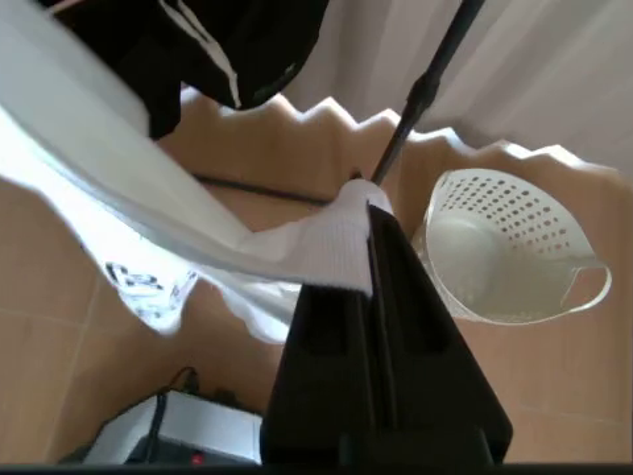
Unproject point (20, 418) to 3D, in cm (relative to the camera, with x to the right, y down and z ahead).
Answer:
(-79.9, 49.0, 116.3)

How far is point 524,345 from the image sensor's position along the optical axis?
1337 mm

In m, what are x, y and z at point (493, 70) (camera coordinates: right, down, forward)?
(0.472, -0.444, 1.128)

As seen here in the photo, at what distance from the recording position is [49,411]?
1.176 meters

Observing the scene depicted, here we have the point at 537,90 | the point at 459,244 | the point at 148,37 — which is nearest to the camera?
the point at 148,37

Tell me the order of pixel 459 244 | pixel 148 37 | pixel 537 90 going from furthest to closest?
1. pixel 459 244
2. pixel 537 90
3. pixel 148 37

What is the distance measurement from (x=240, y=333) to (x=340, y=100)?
803 mm

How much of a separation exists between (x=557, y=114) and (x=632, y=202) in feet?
1.815

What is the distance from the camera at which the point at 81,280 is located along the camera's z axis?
1.272 metres

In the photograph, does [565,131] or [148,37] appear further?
[565,131]

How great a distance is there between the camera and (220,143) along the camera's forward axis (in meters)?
1.399

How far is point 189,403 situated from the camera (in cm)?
99.3

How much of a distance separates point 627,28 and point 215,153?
111.8 cm

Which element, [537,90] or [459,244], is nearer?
[537,90]

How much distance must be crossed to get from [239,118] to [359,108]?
39.4cm

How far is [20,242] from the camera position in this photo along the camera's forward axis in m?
1.277

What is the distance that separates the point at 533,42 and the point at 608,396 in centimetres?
109.8

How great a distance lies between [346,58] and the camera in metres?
1.209

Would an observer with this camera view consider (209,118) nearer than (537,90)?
No

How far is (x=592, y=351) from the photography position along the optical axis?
1.354m

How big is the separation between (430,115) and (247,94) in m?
0.834

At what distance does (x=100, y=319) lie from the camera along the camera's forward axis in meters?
1.252

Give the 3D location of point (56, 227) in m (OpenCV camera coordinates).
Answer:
(-0.781, -0.029, 1.296)
